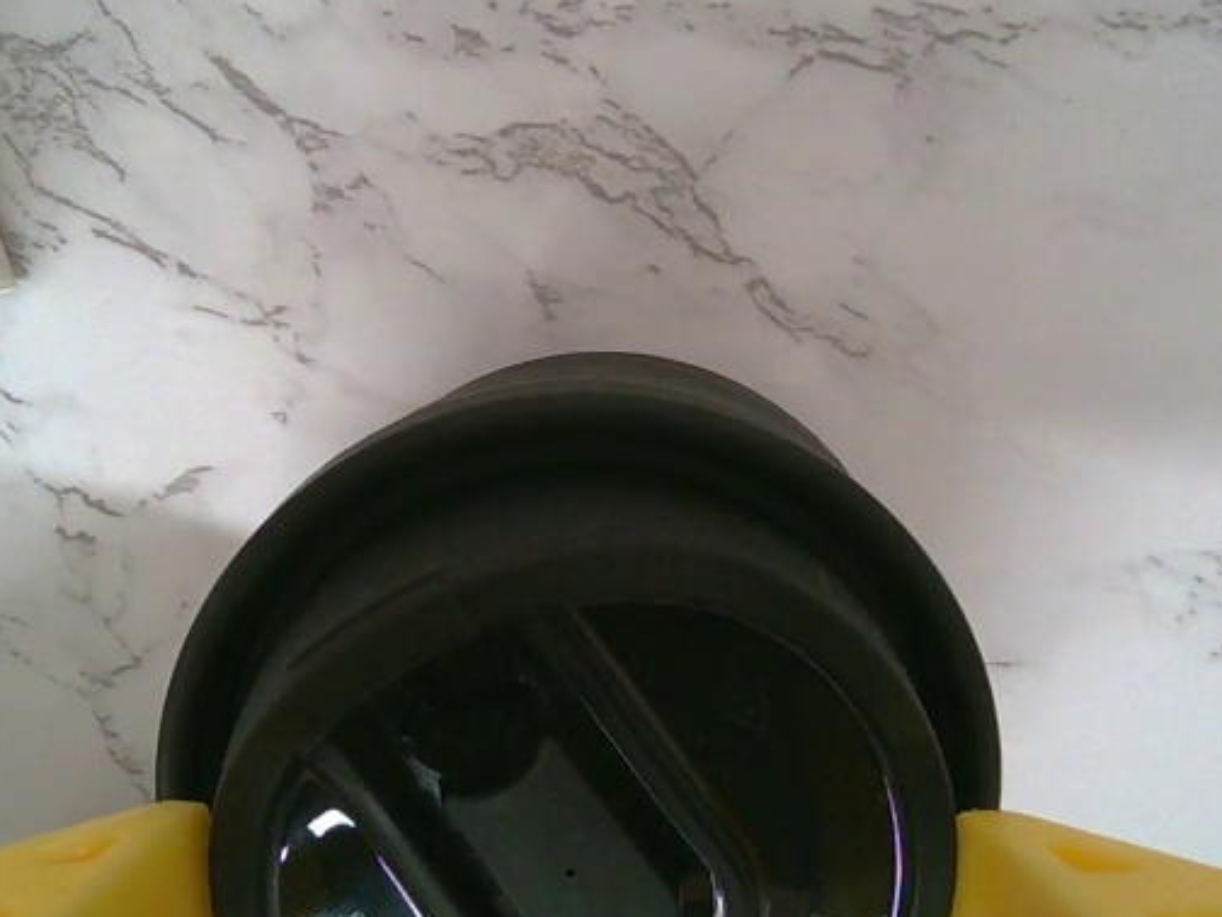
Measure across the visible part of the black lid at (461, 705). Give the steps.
True size ≈ 8.2 cm
Endpoints: (168, 705), (990, 705)
Size in pixels = 990 − 168 = 822 px
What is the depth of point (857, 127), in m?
0.128
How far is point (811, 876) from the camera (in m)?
0.090
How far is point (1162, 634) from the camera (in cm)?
13.9
